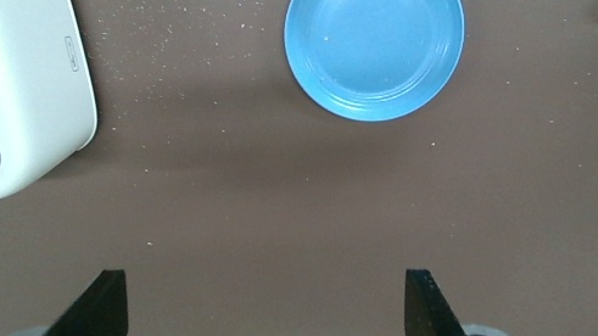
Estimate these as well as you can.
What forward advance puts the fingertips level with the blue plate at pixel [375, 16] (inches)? 14.9 inches
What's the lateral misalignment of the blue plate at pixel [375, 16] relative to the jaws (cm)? Right: 9.7 centimeters
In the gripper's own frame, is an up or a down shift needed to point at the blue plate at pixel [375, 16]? Up
